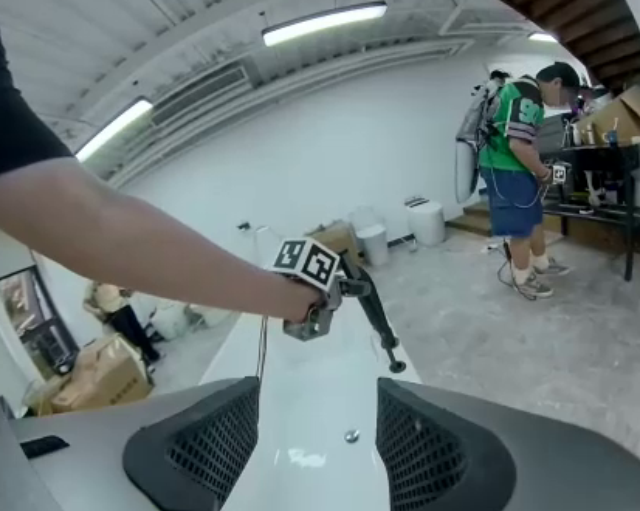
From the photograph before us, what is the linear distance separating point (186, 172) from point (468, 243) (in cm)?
391.2

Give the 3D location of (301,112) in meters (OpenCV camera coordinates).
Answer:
(-0.247, -1.988, 2.974)

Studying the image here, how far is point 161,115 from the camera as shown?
2.220 m

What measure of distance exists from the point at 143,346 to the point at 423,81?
5.124 m

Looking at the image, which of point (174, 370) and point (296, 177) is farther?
point (296, 177)

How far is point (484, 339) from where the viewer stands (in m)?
1.156

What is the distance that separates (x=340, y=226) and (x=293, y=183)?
95.4 centimetres

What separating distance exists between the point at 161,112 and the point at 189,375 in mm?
2929

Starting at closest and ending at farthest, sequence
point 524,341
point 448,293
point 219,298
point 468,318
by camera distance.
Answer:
point 219,298 < point 524,341 < point 468,318 < point 448,293

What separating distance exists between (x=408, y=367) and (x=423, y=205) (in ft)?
9.479

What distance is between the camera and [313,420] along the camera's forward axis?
0.931 meters

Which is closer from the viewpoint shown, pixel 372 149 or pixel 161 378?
pixel 161 378

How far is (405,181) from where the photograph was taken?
3210 mm

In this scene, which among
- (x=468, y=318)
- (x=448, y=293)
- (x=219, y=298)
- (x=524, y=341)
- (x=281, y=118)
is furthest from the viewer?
(x=281, y=118)

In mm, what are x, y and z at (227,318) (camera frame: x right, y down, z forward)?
(-1297, 873, 3059)

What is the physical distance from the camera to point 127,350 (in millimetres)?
1662

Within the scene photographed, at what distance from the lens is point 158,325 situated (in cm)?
288.2

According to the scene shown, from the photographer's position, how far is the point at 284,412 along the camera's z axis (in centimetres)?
100.8

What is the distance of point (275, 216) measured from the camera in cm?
331.2

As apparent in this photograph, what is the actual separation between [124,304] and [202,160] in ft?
7.281

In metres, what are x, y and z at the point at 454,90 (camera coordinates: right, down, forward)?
(2.032, -2.501, 2.872)

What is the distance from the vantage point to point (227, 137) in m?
3.027

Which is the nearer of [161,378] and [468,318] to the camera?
[468,318]
